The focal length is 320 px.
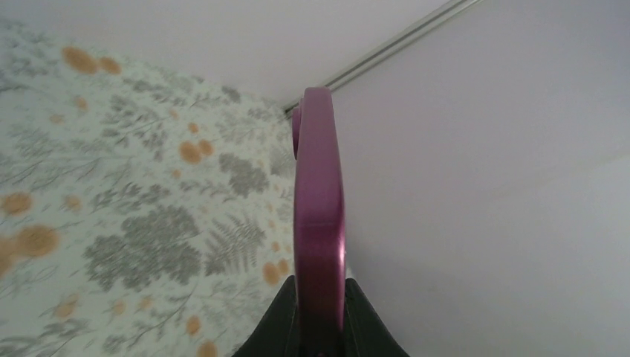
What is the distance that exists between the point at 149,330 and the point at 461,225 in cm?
65.1

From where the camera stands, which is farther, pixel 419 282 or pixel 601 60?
pixel 419 282

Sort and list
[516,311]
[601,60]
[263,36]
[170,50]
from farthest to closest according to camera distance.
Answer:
[516,311] > [601,60] > [263,36] > [170,50]

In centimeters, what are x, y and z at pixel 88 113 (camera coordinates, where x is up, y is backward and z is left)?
(7.8, -38.8, 27.8)

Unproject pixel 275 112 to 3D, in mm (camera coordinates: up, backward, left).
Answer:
(164, -817, 102)

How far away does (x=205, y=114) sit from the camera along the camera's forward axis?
1.895 feet

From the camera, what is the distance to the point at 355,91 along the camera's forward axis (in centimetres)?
83.0

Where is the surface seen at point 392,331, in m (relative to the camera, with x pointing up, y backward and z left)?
(-0.391, -0.815, -0.194)

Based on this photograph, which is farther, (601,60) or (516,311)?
(516,311)

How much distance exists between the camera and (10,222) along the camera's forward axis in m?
0.28

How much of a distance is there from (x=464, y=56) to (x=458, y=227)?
15.31 inches

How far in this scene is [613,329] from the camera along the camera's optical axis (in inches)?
24.72

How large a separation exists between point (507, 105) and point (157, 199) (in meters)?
0.70

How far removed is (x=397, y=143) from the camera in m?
0.79

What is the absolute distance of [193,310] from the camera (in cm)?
39.6

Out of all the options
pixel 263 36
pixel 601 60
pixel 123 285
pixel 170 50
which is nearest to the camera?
pixel 123 285

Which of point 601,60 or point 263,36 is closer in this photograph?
point 263,36

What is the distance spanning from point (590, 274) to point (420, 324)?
1.206 ft

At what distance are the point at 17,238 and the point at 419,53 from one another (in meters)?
0.78

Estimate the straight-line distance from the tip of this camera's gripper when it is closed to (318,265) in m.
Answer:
0.04

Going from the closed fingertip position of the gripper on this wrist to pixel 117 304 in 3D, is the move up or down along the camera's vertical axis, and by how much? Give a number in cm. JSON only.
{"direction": "down", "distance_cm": 9.6}

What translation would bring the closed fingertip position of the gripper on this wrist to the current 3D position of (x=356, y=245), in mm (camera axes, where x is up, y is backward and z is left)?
(-144, -750, -103)

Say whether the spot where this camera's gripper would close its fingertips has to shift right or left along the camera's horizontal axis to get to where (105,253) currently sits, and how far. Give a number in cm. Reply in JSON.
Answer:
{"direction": "left", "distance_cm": 22.5}

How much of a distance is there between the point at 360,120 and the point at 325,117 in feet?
2.49

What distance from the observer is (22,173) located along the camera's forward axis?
306 mm

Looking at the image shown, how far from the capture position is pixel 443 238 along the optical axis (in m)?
0.76

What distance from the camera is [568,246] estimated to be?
653mm
